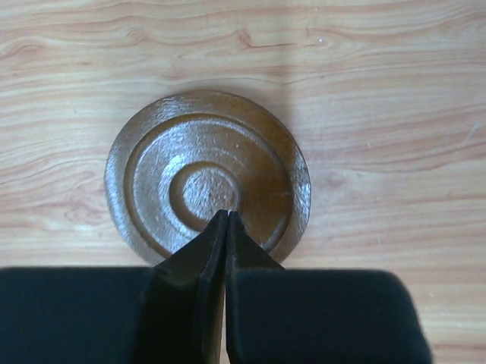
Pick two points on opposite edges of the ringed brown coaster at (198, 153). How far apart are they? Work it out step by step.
Real size ≈ 10.8 cm
Opposite edges: (104, 178), (307, 173)
Size in pixels = √((307 − 104)² + (178 − 173)²) = 203 px
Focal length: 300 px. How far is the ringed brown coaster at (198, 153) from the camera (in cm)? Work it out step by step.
Distance from the camera = focal length × real size / size in pixels = 300 × 10.8 / 203 = 16.0 cm
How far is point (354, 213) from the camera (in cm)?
15.9
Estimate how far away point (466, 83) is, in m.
0.134
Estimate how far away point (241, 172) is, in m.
0.151
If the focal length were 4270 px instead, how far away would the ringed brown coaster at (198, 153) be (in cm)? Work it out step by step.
Distance from the camera = focal length × real size / size in pixels = 4270 × 10.8 / 203 = 227.2 cm
